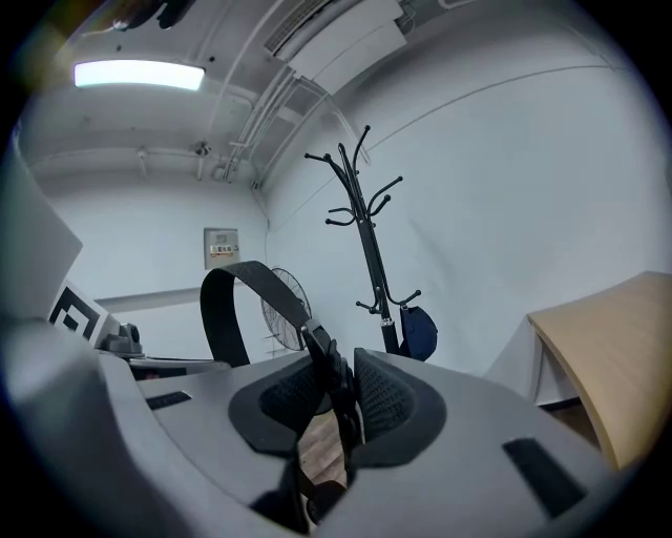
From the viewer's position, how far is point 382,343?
3.966 ft

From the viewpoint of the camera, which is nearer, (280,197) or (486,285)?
(486,285)

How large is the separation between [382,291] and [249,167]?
8.935ft

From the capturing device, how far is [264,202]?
2514 mm

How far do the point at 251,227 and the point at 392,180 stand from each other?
217.5cm

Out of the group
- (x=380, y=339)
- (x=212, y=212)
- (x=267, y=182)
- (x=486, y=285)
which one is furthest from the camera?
(x=267, y=182)

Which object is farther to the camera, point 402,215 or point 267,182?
point 267,182

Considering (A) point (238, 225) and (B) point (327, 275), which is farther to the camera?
(A) point (238, 225)

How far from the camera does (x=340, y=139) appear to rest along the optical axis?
131.8 centimetres

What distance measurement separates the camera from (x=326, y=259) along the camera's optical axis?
62.96 inches

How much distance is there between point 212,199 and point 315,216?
1.746m

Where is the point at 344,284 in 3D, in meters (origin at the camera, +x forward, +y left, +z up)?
(1.449, -0.055, -0.142)

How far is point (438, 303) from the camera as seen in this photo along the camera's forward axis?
908 mm

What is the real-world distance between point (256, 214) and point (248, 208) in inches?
6.80

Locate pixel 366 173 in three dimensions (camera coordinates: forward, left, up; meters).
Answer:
(1.189, -0.231, 0.785)

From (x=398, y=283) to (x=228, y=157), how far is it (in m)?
2.686

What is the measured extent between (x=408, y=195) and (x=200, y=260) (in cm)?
245.0

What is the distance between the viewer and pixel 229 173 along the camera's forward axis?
197.2cm

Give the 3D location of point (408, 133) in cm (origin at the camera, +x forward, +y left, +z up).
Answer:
(91.6, -52.2, 100.6)

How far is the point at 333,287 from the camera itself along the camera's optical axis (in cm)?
155.5

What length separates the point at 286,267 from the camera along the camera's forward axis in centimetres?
215.3

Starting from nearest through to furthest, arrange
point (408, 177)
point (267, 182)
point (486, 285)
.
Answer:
point (486, 285) < point (408, 177) < point (267, 182)

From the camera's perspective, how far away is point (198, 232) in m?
1.738
